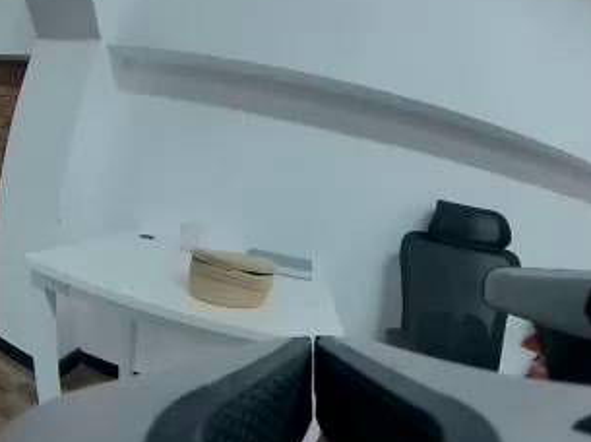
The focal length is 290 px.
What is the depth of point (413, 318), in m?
0.991
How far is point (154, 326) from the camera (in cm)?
55.3
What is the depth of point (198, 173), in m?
1.167
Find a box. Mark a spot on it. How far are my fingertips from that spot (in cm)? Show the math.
Where the fingertips would meet: pixel (328, 320), depth ≈ 11.0 cm
Box: pixel (231, 276), depth ≈ 63.6 cm
Ahead = object depth - fingertip depth = 63.6 - 11.0 = 52.6 cm
Right of the fingertips ≈ -18.2 cm
Down from the fingertips ≈ 15.1 cm
Straight-line distance = √(ahead² + right² + down²) = √(52.6² + (-18.2)² + 15.1²) = 57.7 cm
